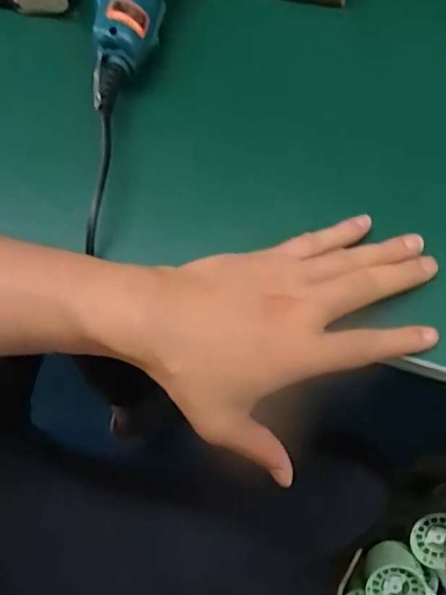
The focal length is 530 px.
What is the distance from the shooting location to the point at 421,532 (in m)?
0.537

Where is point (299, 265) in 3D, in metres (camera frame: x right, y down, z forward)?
(0.048, -0.015, 0.328)

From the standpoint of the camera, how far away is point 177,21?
1.646ft

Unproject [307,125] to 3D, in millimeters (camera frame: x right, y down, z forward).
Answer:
(86, -156, 562)

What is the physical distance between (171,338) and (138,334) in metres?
0.018

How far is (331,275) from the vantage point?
32.2cm

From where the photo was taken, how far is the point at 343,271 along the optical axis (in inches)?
12.80

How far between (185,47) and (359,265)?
0.285m

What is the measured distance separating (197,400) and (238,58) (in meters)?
0.338

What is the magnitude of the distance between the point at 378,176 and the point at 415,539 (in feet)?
1.283

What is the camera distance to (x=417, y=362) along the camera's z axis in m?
0.327

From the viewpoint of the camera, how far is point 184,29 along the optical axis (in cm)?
50.4

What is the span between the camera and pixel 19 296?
31.6 cm

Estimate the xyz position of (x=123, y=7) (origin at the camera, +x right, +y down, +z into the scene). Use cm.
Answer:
(-6.3, -18.4, 41.8)

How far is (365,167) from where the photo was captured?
0.566m

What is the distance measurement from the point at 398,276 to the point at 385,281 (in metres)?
0.011

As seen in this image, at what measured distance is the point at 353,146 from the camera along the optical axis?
0.559m
